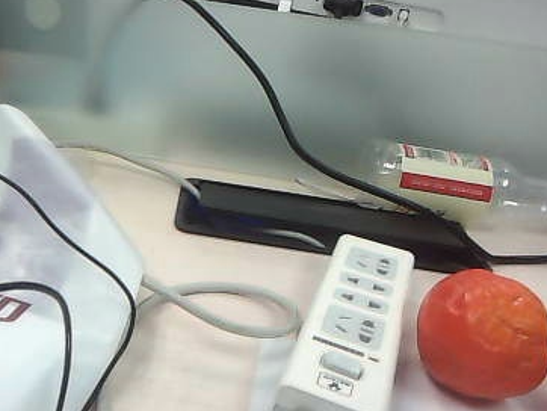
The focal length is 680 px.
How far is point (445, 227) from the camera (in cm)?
60.3
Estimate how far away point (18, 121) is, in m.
0.504
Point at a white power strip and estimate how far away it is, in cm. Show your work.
Pixel: (345, 351)
Opposite edges: (298, 338), (397, 364)
Apparent size = √((397 - 298)² + (364 - 338)²) = 102 px
Real size ≈ 5.5 cm
Distance from the camera = focal length · real size / apparent size = 680 · 5.5 / 102 = 36.7 cm
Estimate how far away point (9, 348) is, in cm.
34.8
